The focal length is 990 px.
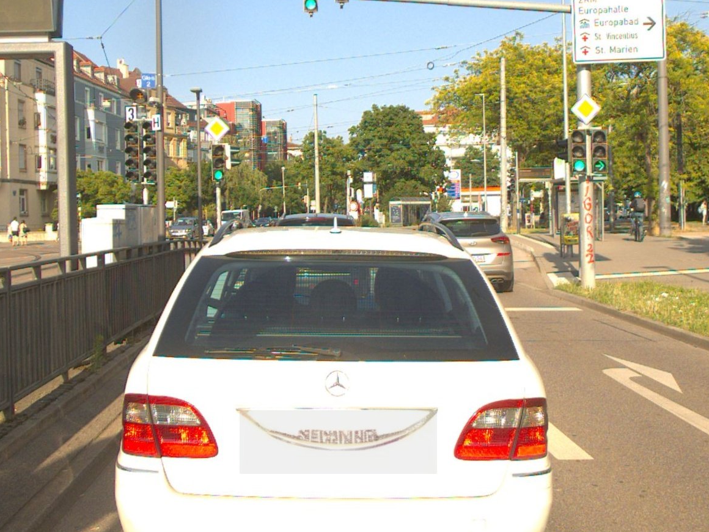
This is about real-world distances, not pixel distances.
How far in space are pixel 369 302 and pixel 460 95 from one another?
66.7 meters

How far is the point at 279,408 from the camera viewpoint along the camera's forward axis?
3461 mm

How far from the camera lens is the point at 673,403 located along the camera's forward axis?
855 centimetres

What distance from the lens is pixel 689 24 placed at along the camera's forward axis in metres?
50.5

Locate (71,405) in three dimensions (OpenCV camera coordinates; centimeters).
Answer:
(-204, 96, 715)

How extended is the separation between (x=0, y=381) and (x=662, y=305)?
38.4 feet

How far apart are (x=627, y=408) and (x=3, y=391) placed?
4975 mm

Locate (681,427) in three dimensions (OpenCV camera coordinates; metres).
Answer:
(2.47, 1.16, 7.56)

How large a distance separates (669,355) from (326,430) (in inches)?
349

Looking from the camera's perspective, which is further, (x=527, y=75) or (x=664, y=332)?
(x=527, y=75)

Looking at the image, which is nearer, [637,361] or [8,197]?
[637,361]

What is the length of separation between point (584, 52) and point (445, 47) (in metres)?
11.4

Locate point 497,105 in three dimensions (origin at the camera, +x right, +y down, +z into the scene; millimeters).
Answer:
(10303, -11029, 70840)

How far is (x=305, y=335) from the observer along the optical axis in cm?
349

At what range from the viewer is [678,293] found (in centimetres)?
1713

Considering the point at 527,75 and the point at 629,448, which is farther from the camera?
the point at 527,75

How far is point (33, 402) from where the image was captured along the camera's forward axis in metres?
7.02

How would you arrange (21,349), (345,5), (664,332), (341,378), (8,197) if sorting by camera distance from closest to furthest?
(341,378), (21,349), (664,332), (345,5), (8,197)

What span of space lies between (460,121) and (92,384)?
62.6 meters

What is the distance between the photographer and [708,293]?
1667 cm

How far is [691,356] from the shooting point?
11.4 meters

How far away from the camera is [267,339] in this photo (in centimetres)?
356

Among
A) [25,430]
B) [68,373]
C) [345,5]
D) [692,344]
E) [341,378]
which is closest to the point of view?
[341,378]
